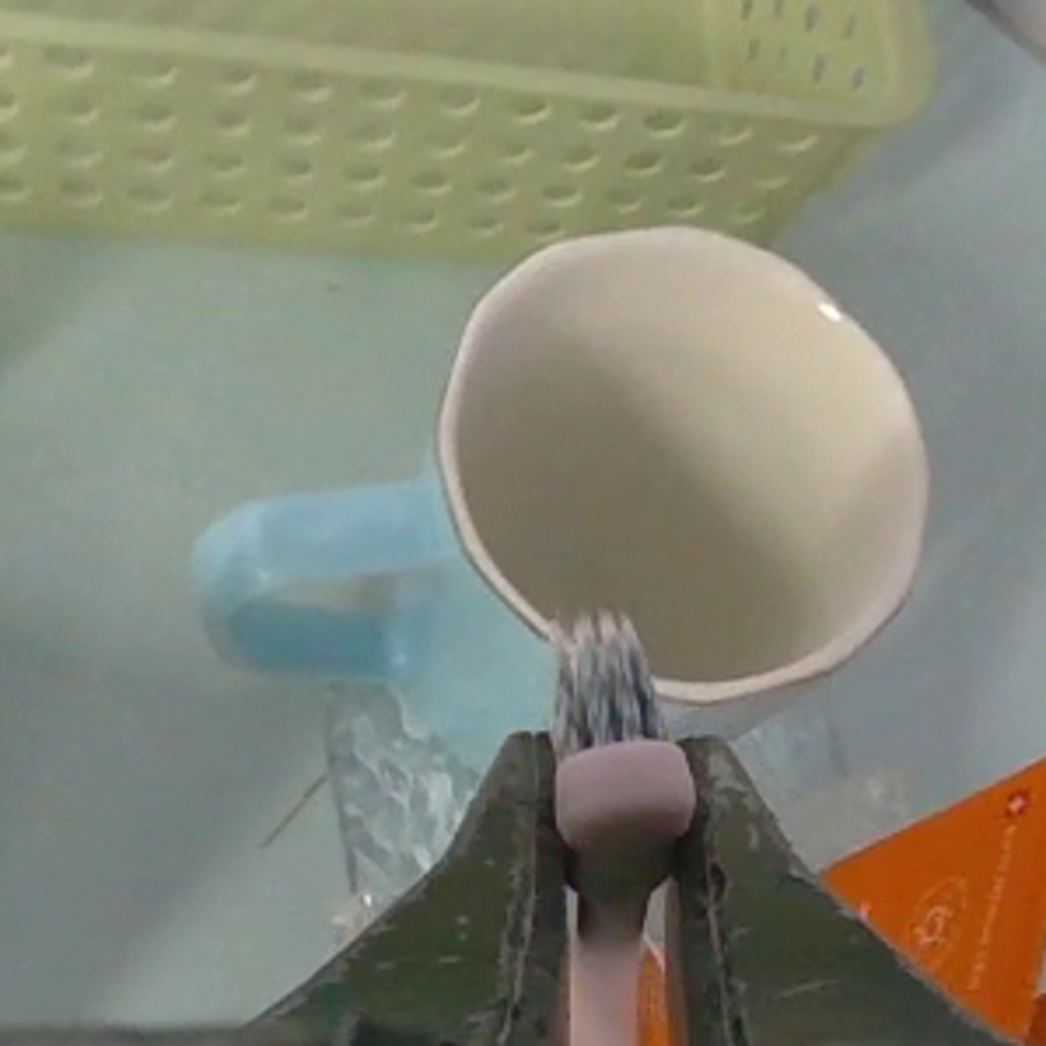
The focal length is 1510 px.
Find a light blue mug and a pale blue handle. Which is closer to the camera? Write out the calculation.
Light blue mug: pixel (673, 481), depth ≈ 28.8 cm
Pale blue handle: pixel (334, 536), depth ≈ 22.9 cm
Compare the depths: 22.9 < 28.8
Closer to the camera: pale blue handle
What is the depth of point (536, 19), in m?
0.404
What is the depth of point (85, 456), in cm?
32.9
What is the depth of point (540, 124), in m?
0.311
